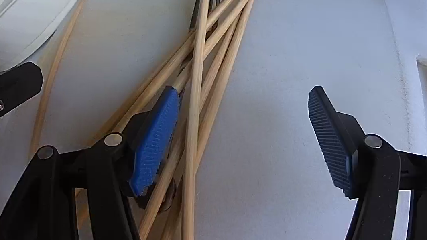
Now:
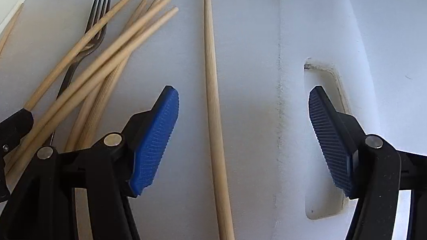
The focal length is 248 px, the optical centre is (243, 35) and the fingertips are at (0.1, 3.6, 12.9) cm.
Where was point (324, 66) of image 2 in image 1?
[426, 61]
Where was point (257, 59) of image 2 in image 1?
[379, 54]
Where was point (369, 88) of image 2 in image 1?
out of view
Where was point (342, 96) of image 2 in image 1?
out of view
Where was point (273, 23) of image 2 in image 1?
[384, 20]
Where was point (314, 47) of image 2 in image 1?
[419, 45]
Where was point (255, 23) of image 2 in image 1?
[368, 20]
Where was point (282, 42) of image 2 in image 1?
[396, 38]
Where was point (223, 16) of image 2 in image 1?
[332, 10]
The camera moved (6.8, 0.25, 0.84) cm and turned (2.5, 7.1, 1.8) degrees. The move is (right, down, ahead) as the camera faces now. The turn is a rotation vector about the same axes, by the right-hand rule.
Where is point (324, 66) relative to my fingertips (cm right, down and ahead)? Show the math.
Match in image 1: (426, 61)
Lens distortion: too large to triangulate
Depth by eye ≈ 15.2 cm
Right of the camera ≈ 5.1 cm
Down from the camera ≈ 2.0 cm
From the fingertips = (right, down, depth) - fingertips = (5.1, 2.0, 15.2) - (0.1, 3.6, 12.9) = (5.0, -1.6, 2.3) cm
If I closed now, would that point be between the fingertips? no
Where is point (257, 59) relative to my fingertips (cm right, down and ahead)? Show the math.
Match in image 1: (379, 54)
Lens distortion: too large to triangulate
Depth by eye ≈ 15.8 cm
Right of the camera = (x - centre x) · depth / focal length = (257 - 243) · 15.8 / 248 = 0.9 cm
Down from the camera = (y - centre y) · depth / focal length = (59 - 35) · 15.8 / 248 = 1.5 cm
From the fingertips = (right, down, depth) - fingertips = (0.9, 1.5, 15.8) - (0.1, 3.6, 12.9) = (0.8, -2.1, 2.9) cm
If I closed now, would that point be between the fingertips? no
